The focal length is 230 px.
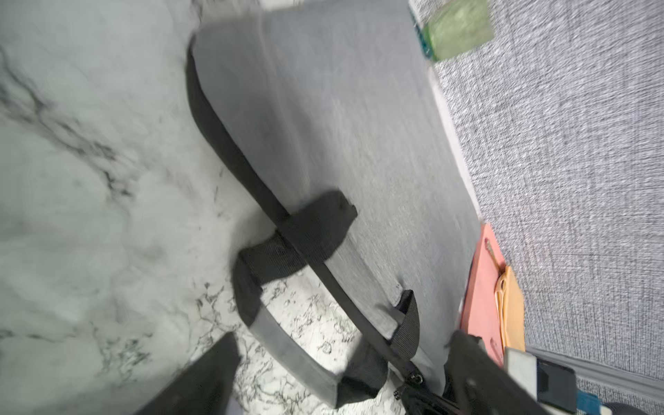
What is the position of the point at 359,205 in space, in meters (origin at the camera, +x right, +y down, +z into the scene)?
(0.021, -0.003, 0.212)

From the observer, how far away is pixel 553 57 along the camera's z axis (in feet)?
1.20

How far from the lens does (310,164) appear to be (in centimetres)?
17.9

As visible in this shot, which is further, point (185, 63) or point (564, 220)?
point (564, 220)

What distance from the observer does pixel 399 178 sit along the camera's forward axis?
261 mm

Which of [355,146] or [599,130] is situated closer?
[355,146]

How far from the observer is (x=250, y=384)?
0.517 ft

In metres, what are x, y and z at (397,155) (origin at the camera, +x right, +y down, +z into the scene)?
(0.069, -0.056, 0.262)

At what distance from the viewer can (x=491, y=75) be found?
0.42m

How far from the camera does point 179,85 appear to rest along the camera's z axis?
13.6cm

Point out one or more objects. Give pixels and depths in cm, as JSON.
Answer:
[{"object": "grey laptop bag", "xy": [341, 126], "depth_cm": 19.7}]

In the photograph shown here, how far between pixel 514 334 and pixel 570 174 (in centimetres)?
38.7

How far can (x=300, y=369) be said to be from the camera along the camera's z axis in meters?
0.18

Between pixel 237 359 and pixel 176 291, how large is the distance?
0.213 feet

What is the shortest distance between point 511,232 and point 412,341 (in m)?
0.50

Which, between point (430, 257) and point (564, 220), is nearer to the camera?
point (430, 257)

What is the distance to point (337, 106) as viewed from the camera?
0.641 feet

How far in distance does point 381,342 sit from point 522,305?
682 millimetres
